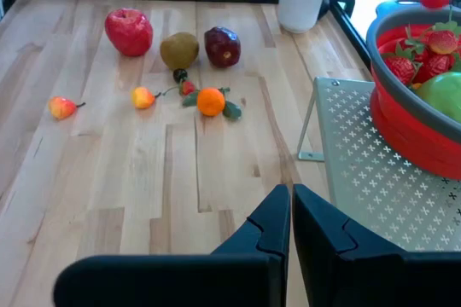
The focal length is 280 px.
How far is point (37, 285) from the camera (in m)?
0.28
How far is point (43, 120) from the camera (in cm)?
40.4
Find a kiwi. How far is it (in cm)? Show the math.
Position in the image: (179, 47)
Edges: (163, 59), (197, 42)
Size in the image = sqrt((197 - 163)^2 + (59 - 42)^2) = 38 px
Physical size: about 6.6 cm
Depth = focal length * physical size / size in the image = 280 * 6.6 / 38 = 48.6 cm
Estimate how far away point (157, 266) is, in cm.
3.5
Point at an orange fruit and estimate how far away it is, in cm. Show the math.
Position in the image: (212, 101)
Edges: (197, 101), (224, 101)
Size in the image = 224 - 197 = 27 px
Physical size: about 4.2 cm
Depth = focal length * physical size / size in the image = 280 * 4.2 / 27 = 43.6 cm
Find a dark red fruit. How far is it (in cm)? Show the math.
Position in the image: (223, 45)
Edges: (220, 27), (225, 66)
Size in the image = sqrt((225 - 220)^2 + (66 - 27)^2) = 39 px
Physical size: about 6.8 cm
Depth = focal length * physical size / size in the image = 280 * 6.8 / 39 = 48.8 cm
